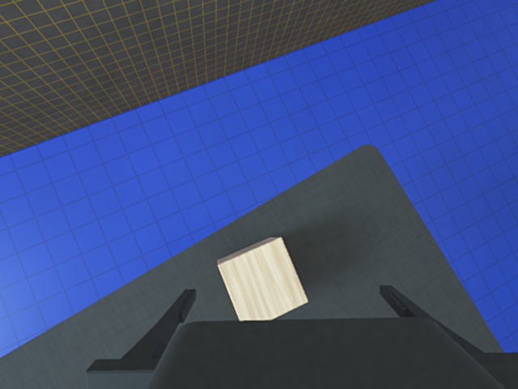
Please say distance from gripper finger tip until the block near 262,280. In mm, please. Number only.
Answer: 55
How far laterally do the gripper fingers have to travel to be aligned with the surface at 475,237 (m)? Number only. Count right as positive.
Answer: 0.186
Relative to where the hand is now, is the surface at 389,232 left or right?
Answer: right
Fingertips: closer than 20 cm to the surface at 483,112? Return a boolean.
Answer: False
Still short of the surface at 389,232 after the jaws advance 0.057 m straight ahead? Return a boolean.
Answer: True
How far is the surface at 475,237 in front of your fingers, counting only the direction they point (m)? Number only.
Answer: 0.136
